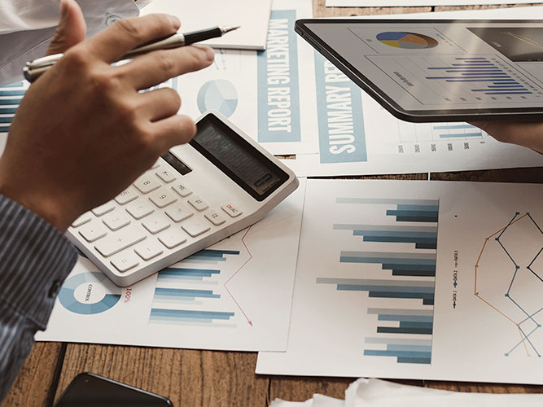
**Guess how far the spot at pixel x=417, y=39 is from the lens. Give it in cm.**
95.6 cm

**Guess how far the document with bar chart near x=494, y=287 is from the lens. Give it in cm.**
88.5 cm

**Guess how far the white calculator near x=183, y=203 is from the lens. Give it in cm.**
92.2 cm

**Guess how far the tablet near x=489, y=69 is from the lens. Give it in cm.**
93.6 cm

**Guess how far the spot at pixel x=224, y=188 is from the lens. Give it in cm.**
93.3 cm

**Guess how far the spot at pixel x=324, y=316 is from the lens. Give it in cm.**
87.5 cm

